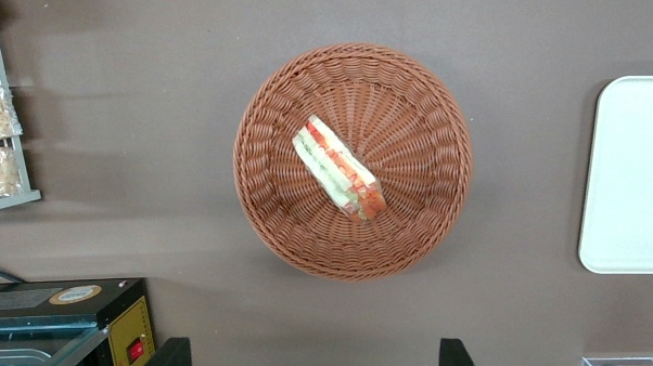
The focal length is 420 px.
1. How far ahead of the fingertips, in the direction they point, is the basket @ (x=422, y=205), in centimeters? Round it.
40 centimeters
2. Determine whether the gripper is lined up with the sandwich to a tolerance of 2 centimeters. Reply YES or NO.
NO
3. What lateral offset do the fingertips have to make up to be aligned with the basket, in centimeters? Round it.
11 centimeters to the right
4. How far is the sandwich from me, looking through this camera, in centimeters? Round it.
47 centimeters
